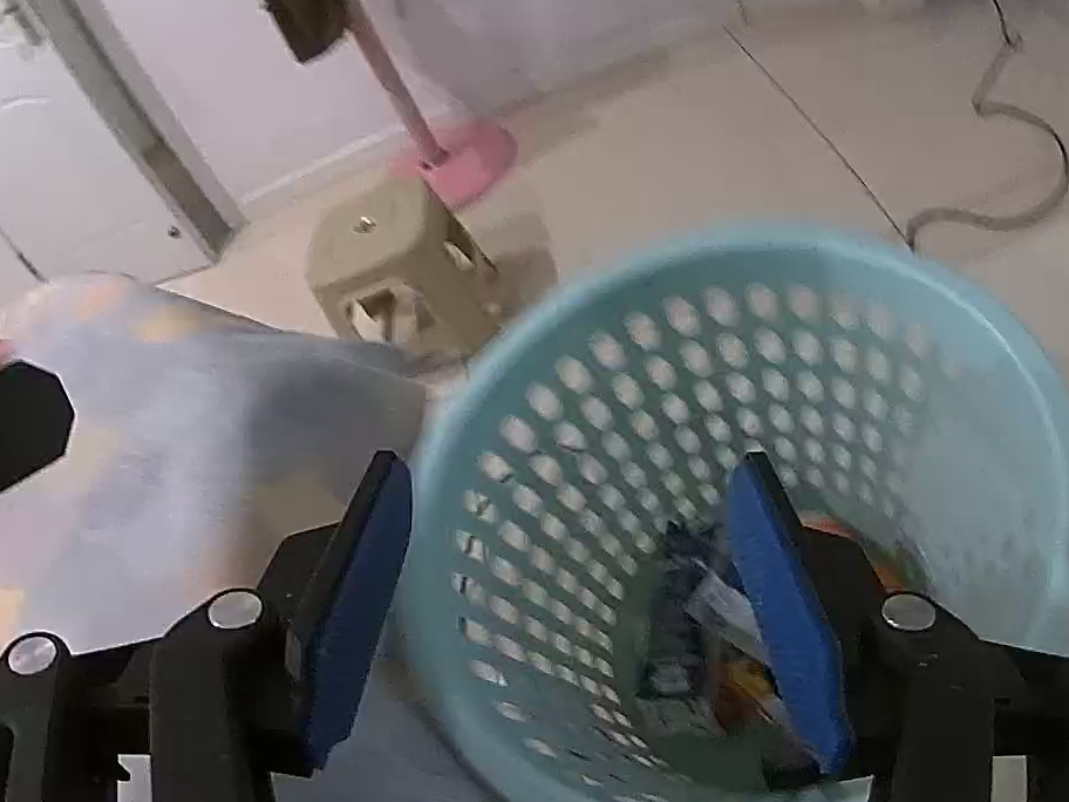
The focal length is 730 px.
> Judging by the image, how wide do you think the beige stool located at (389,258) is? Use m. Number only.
0.286
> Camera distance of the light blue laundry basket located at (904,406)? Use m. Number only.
0.321
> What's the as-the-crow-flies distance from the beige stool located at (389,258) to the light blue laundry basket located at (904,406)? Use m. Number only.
0.914
